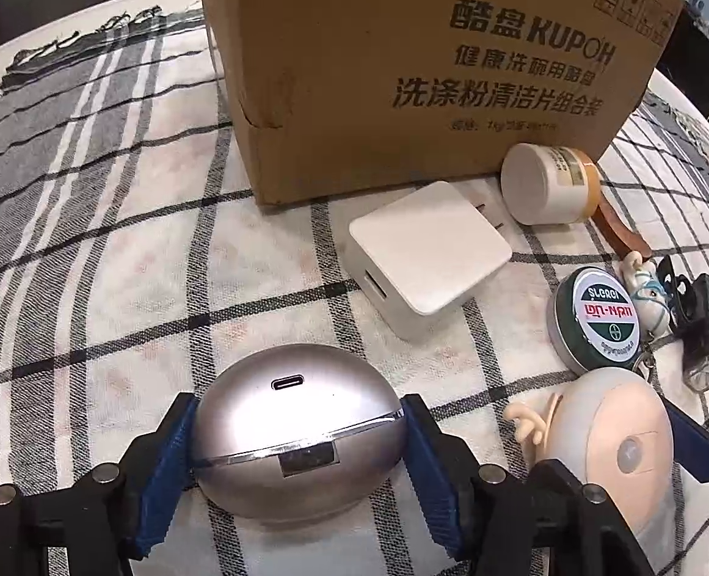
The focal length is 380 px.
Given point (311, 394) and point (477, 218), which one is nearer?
point (311, 394)

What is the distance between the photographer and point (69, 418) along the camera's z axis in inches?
4.01

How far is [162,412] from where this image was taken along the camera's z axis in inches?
4.37

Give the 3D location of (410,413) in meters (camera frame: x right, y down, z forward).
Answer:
(0.017, 0.036, 0.105)

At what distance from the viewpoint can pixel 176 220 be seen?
5.90 inches

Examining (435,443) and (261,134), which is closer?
(435,443)

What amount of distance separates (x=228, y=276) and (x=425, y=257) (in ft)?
0.246

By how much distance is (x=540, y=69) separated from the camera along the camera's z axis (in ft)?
0.414

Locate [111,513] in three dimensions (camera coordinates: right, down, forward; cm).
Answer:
(-5.0, 4.8, 5.7)

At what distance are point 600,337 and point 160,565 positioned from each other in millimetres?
183

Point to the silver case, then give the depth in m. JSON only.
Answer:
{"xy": [295, 433], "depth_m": 0.090}

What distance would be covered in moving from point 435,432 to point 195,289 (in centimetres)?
10.0

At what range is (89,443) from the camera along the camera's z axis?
0.327 feet

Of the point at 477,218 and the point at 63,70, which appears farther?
the point at 63,70

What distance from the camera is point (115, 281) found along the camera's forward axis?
0.131 m

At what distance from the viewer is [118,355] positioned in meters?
0.117

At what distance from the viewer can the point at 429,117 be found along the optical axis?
138 millimetres

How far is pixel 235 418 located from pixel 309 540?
0.049 m
